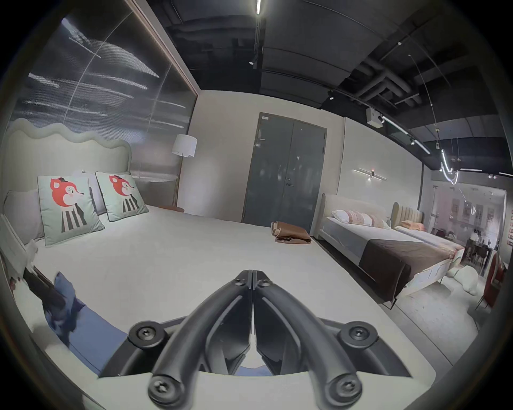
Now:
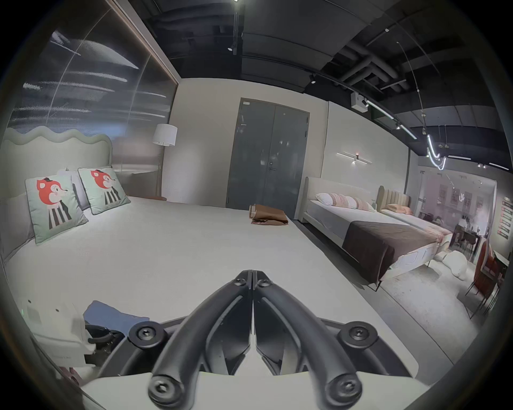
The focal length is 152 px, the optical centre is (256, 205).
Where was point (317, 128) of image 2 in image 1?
[334, 145]
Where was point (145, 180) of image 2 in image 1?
[162, 190]
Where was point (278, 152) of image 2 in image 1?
[295, 168]
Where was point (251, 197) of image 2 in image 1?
[267, 213]
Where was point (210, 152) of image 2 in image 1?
[228, 165]
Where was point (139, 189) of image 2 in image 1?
[156, 198]
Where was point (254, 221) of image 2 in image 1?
[278, 239]
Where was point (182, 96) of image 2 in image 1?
[201, 108]
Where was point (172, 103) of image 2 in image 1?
[191, 115]
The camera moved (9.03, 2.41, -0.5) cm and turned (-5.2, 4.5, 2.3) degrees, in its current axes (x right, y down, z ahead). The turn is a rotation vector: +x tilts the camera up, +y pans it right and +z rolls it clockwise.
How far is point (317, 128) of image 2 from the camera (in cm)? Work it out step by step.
Match in image 1: (334, 145)
Lens distortion: too large to triangulate
Depth ≈ 279.0 cm
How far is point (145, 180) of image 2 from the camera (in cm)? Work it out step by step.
Match in image 1: (162, 190)
Lens distortion: too large to triangulate
Depth ≈ 207.6 cm
